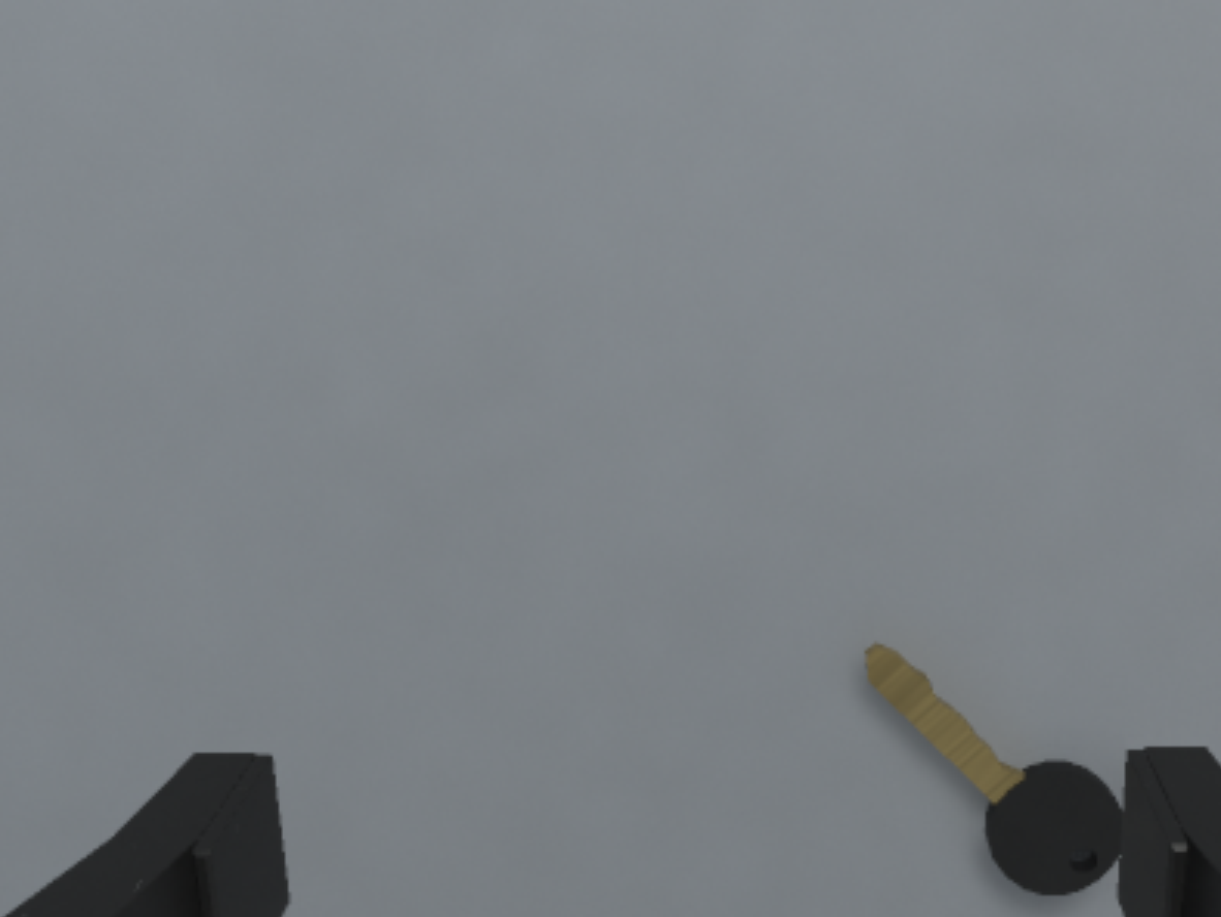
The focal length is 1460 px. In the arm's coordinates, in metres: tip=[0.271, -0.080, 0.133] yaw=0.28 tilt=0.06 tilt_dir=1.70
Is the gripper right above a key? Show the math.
Key: pixel (1024, 800)
Where the gripper would land: (712, 690)
Error right in the image ~ 0.043 m
Error up in the image ~ -0.016 m
Image right, in the arm's axes = (cos(yaw), sin(yaw)) = (cos(0.28), sin(0.28)) = (0.961, 0.276)
Image up, in the arm's axes = (-sin(yaw), cos(yaw)) = (-0.276, 0.961)
Move = error right * image right + error up * image up = 0.043 * (0.961, 0.276) + (-0.016) * (-0.276, 0.961) = (0.046, -0.004) m
Goal = tip + move = (0.271, -0.080) + (0.046, -0.004) = (0.317, -0.084) m
Distance to move = sqrt(0.046**2 + (-0.004)**2) = 0.046 m
Lined up (within 0.02 m)? 0.046 >= 0.02, so no
